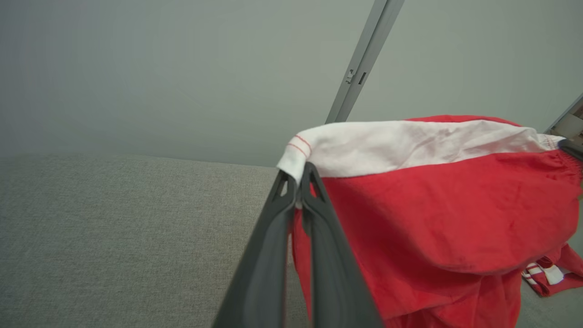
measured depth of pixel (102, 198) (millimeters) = 232
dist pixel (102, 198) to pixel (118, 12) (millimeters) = 315
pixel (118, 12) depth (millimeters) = 346
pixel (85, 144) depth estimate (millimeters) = 478
